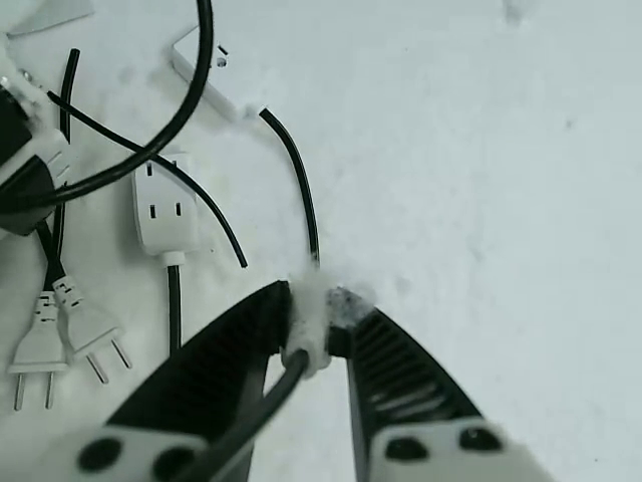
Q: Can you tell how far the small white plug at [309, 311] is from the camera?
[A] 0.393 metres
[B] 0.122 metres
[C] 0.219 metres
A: B
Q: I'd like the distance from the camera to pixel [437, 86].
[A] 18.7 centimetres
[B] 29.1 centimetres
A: B
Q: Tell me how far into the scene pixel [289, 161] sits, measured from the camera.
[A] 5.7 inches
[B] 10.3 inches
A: B
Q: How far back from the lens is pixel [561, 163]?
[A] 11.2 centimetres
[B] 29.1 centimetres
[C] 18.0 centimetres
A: B
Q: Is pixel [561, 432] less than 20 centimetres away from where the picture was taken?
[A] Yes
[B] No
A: B
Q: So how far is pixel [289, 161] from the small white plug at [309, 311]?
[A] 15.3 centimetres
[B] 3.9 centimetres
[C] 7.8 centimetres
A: A
